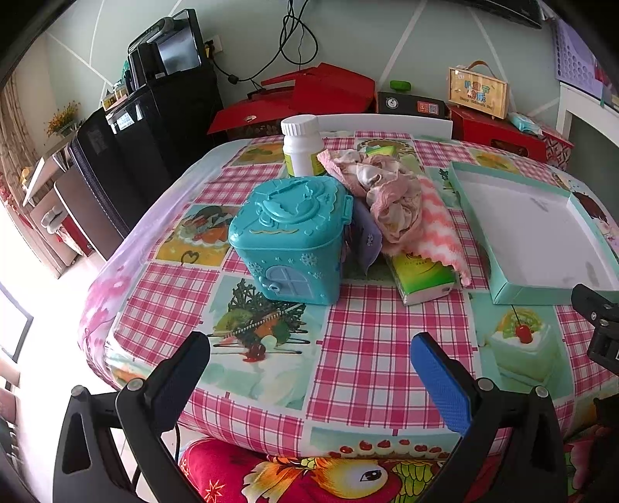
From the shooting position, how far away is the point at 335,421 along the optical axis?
0.434ft

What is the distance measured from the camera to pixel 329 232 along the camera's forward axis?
14.1 cm

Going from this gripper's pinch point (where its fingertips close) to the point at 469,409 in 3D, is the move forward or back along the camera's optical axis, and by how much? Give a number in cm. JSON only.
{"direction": "back", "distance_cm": 7.9}

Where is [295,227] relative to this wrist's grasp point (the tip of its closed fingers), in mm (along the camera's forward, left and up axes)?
(13, 8, 58)

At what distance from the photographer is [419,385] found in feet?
0.455

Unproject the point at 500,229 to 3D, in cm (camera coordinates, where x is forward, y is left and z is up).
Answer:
(21.9, -23.5, 4.5)

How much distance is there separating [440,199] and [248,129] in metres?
0.724

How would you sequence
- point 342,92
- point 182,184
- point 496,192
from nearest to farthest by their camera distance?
point 496,192
point 182,184
point 342,92

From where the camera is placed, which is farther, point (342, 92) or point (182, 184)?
point (342, 92)

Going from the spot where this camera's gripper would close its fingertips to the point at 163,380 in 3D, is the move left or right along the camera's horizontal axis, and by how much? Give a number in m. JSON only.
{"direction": "left", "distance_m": 0.049}

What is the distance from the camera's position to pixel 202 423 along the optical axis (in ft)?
0.471

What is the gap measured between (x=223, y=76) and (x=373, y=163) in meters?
0.927

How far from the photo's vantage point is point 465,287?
186mm

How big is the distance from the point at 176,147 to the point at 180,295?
617mm

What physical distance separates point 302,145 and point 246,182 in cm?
12.7

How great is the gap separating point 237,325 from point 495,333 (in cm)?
22.6

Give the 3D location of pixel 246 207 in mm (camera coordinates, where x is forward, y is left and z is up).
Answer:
(170, 46, 44)

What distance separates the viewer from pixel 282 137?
0.501 metres

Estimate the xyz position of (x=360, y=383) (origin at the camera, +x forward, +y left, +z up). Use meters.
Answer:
(0.149, -0.036, -0.082)

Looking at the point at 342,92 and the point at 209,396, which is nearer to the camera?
the point at 209,396

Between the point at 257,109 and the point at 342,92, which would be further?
the point at 257,109

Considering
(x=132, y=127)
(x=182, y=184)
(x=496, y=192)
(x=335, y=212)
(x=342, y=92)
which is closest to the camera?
(x=335, y=212)

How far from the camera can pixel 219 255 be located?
25.9 centimetres

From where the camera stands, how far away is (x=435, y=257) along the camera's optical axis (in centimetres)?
16.8

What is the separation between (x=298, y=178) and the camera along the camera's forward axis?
0.603ft

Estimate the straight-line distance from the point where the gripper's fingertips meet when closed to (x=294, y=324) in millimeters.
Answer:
66

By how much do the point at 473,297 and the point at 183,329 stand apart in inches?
10.83
